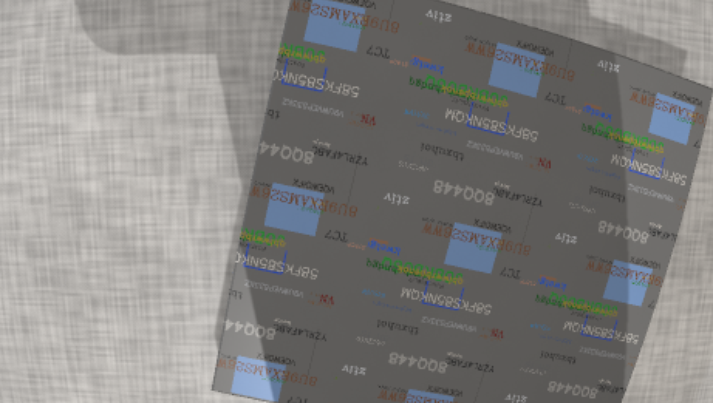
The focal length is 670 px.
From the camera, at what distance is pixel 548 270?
24.3 centimetres

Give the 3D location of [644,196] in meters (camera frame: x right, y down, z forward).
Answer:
(0.110, -0.003, 0.241)

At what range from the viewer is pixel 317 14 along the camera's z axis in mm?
223

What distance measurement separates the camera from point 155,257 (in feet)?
0.857

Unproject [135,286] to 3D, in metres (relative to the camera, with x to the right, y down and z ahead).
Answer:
(-0.090, 0.034, 0.263)

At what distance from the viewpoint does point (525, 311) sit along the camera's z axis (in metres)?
0.245

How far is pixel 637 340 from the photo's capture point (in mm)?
250

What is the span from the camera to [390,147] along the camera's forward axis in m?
0.232

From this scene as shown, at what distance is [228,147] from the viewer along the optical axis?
0.842ft

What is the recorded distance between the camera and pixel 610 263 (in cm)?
24.4

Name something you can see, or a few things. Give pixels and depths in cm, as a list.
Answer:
- box (455, 220): 23.7 cm
